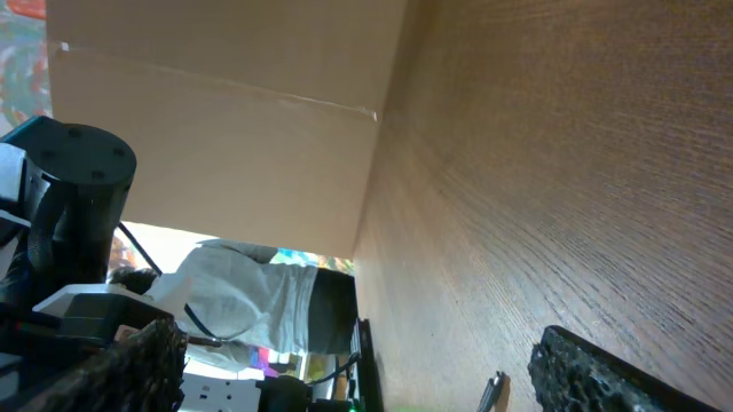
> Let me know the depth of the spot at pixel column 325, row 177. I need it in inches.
roughly 36.1 in
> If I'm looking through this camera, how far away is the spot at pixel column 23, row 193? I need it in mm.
roughly 227 mm
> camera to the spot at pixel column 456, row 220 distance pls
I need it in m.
roughly 0.354 m
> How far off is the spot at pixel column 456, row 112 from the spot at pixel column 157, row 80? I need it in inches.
roughly 27.3 in
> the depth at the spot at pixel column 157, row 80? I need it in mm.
roughly 795 mm
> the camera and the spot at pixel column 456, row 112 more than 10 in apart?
yes
